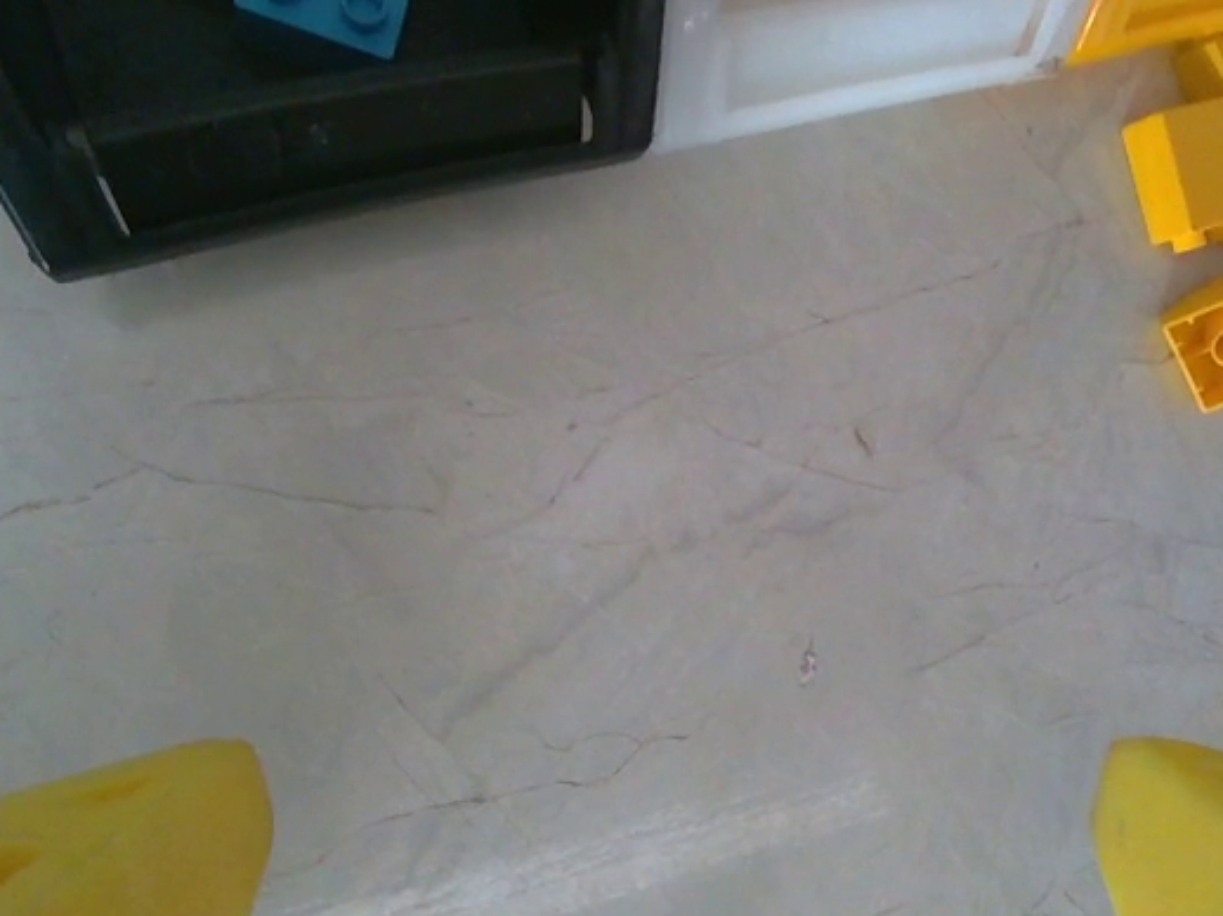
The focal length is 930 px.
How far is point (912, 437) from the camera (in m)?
0.259
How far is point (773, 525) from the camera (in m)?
0.242
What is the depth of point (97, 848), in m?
0.068
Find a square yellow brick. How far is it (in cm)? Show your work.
Pixel: (1188, 164)
Edges: (1174, 110), (1208, 235)
Size in the image = √((1208 − 1174)² + (235 − 110)²) = 130 px
Real size ≈ 3.9 cm
Distance = focal length × real size / size in the image = 930 × 3.9 / 130 = 27.9 cm
